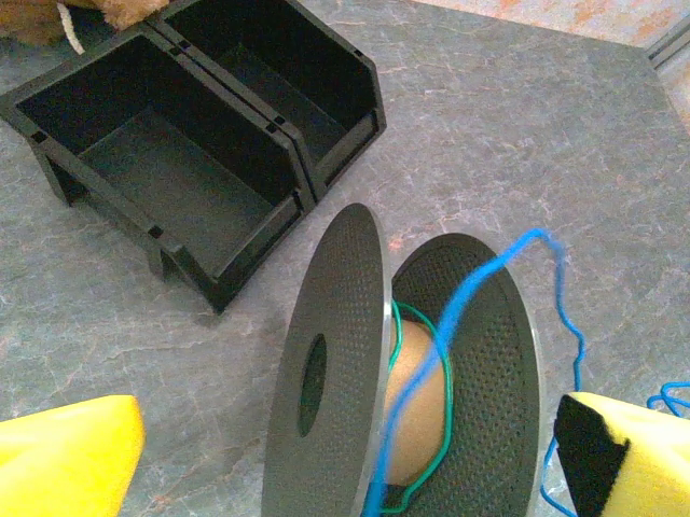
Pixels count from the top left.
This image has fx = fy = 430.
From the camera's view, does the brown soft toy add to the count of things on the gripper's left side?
yes
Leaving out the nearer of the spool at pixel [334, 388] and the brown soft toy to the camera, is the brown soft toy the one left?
yes
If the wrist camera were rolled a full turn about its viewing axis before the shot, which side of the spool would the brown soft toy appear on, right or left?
left
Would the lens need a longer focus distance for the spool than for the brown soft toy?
no
